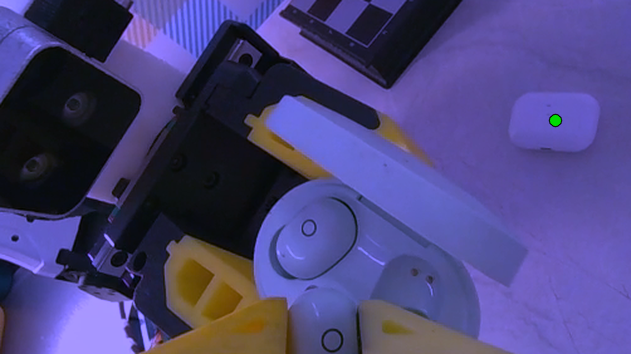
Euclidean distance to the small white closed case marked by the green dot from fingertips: 0.31 metres.
